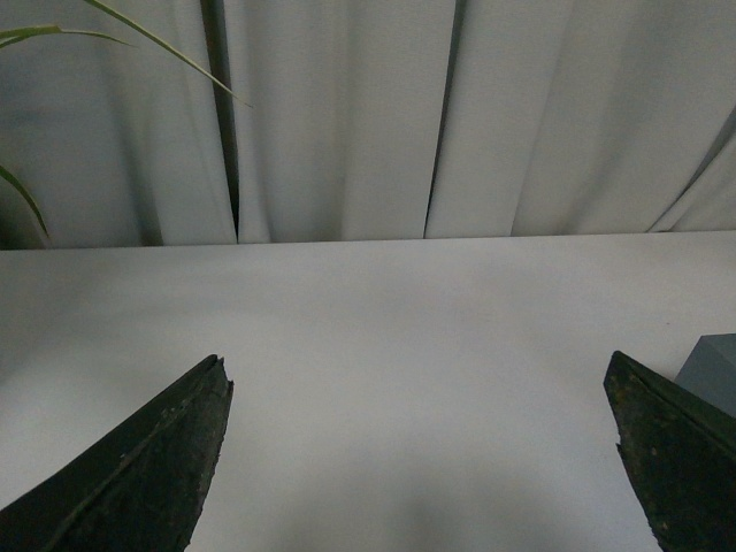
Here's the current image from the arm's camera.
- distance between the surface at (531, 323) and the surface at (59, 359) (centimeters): 39.7
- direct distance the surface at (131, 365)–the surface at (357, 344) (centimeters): 17.8
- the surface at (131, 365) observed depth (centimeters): 35.4
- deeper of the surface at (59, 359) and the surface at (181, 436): surface at (59, 359)
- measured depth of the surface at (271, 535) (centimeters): 25.3
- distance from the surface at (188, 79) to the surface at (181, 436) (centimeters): 39.5
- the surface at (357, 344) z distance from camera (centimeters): 38.6
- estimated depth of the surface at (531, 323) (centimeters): 41.9
